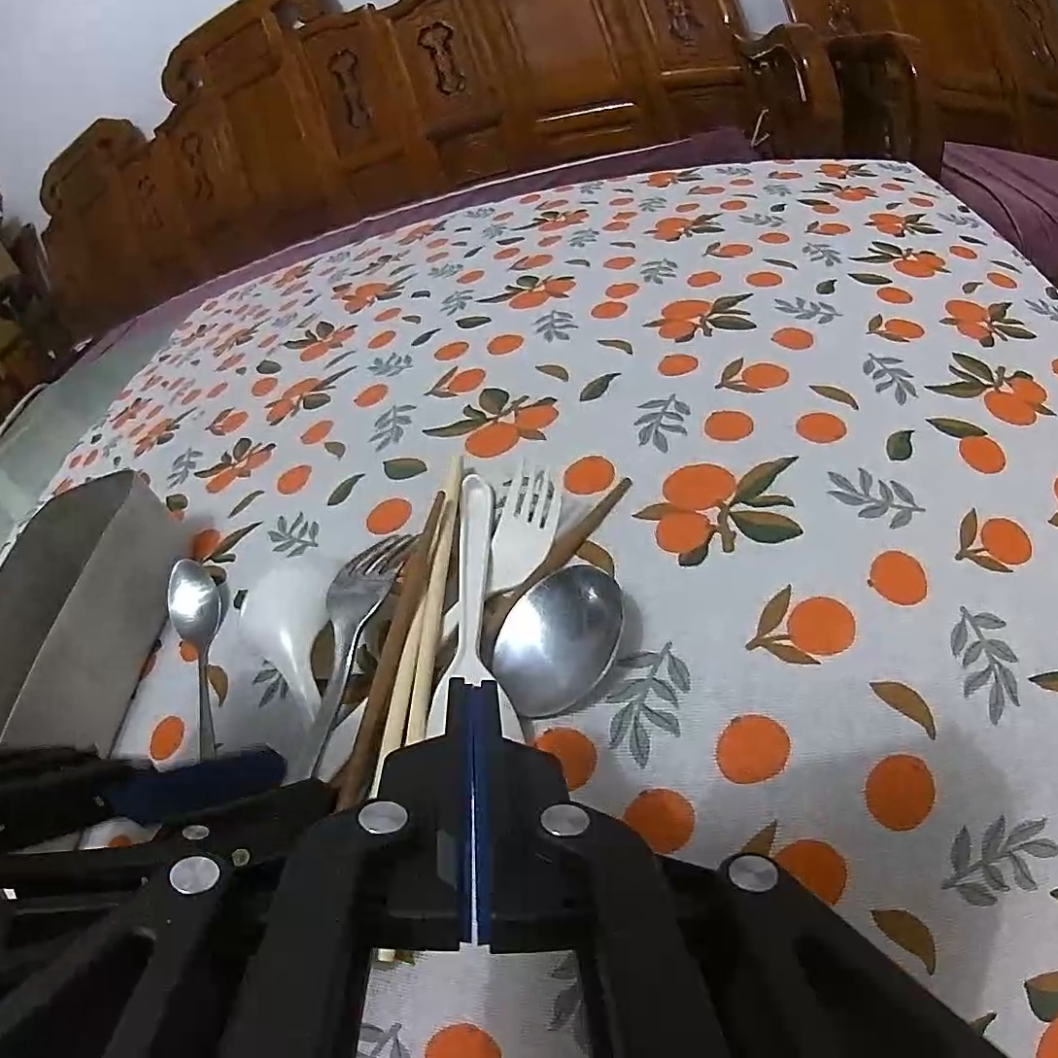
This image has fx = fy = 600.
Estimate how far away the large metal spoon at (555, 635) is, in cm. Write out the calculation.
Real size: about 3.2 cm
Edge pixels: (520, 600), (599, 680)
Apparent size = sqrt((599 - 520)^2 + (680 - 600)^2) = 112 px
Distance from the camera = focal length * real size / apparent size = 600 * 3.2 / 112 = 17.1 cm
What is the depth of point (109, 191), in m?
1.300
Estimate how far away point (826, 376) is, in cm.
22.3
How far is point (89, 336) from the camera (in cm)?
164.6
